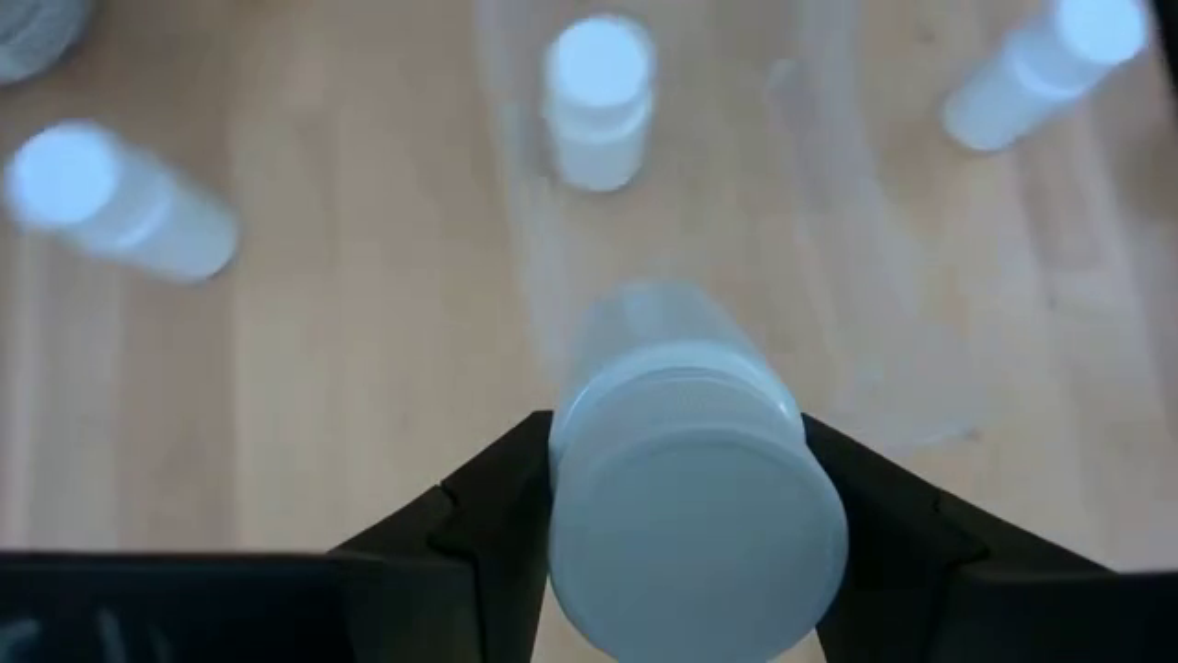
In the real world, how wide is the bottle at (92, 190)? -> 1.8 inches
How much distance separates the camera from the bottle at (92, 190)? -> 8.2 inches
